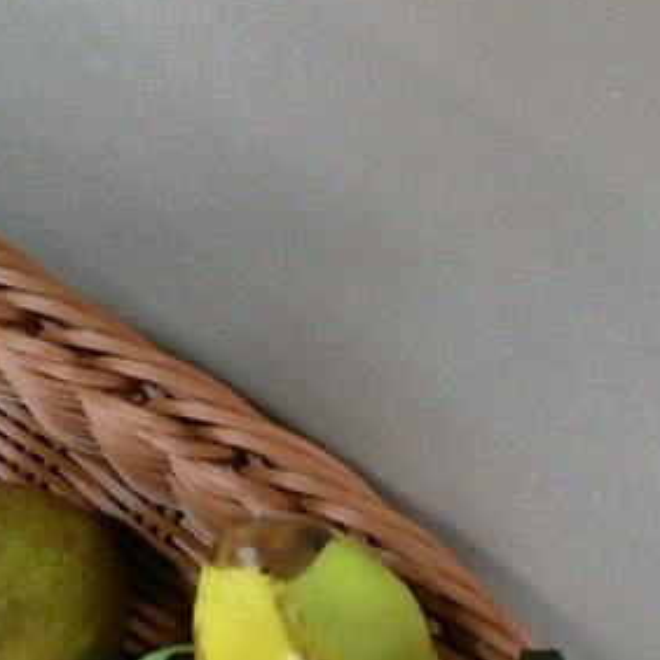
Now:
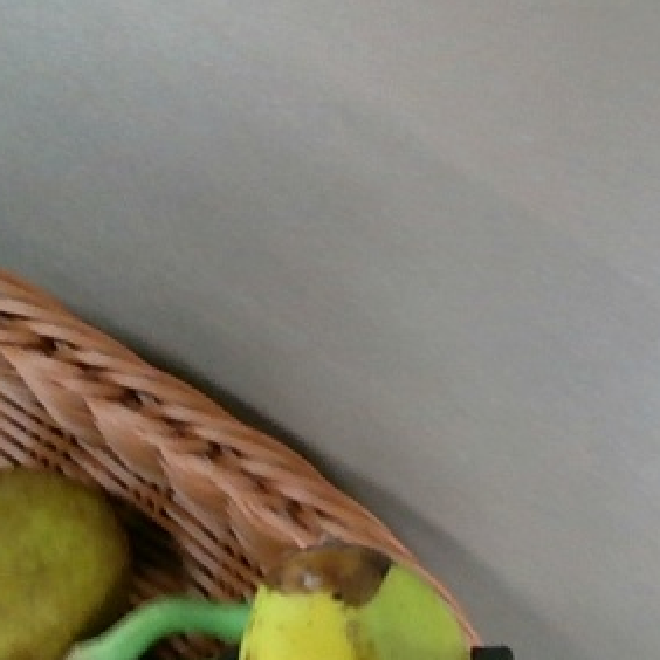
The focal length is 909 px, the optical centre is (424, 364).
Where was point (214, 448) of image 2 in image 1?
[238, 455]
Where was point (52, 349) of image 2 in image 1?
[37, 328]
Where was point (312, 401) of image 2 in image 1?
[352, 408]
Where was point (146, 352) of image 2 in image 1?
[154, 346]
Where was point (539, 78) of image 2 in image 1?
[630, 25]
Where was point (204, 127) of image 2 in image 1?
[230, 80]
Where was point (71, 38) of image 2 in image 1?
out of view
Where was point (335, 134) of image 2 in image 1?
[386, 89]
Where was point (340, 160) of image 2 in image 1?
[391, 120]
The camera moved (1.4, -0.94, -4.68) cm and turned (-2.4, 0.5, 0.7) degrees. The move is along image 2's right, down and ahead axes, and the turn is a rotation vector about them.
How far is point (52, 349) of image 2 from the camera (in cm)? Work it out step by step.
Match in image 1: (37, 328)
Lens distortion: small
Without the rotation = (37, 328) rotated by (2.4, -0.5, -0.7) degrees = (26, 294)
Shift in y = 294 − 349 = -55 px
Pixels from centre = 294 − 364 = -70 px
Depth = (focal length × move down − pixels from centre × move ahead) ÷ shift = (909 × (-0.94) − (-70) × (-4.68)) ÷ (-55) = (-854.46 − 327.6) ÷ (-55) = -1182.06 ÷ (-55) = 21.5 cm
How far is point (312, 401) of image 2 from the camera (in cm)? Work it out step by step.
Match in image 1: (352, 408)
Lens distortion: small
Without the rotation = (352, 408) rotated by (2.4, -0.5, -0.7) degrees = (344, 371)
Shift in x = 344 − 312 = 32 px
Pixels from centre = 344 − 424 = -80 px
Depth = (focal length × move right − pixels from centre × move ahead) ÷ shift = (909 × 1.4 − (-80) × (-4.68)) ÷ 32 = (1272.6 − 374.4) ÷ 32 = 898.2 ÷ 32 = 28.1 cm
